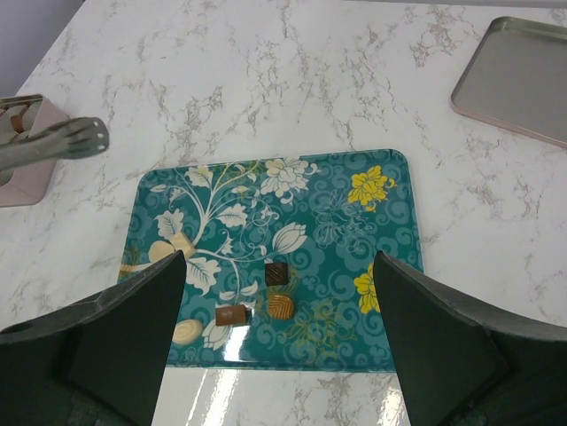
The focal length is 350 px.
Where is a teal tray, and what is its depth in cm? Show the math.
Pixel: (320, 213)
Endpoints: (271, 160), (271, 368)
Apparent span = 368 - 160 = 208 px
Physical span: about 26.5 cm
Depth = focal length * physical span / apparent span = 350 * 26.5 / 208 = 44.6 cm
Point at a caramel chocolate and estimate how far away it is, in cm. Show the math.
Pixel: (229, 315)
Endpoints: (216, 316), (247, 313)
Apparent span = sqrt((247 - 216)^2 + (316 - 313)^2) = 31 px
Physical span: about 3.8 cm
Depth = focal length * physical span / apparent span = 350 * 3.8 / 31 = 42.9 cm
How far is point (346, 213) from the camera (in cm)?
43.4
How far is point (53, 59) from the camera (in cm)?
70.2
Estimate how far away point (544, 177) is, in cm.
40.8
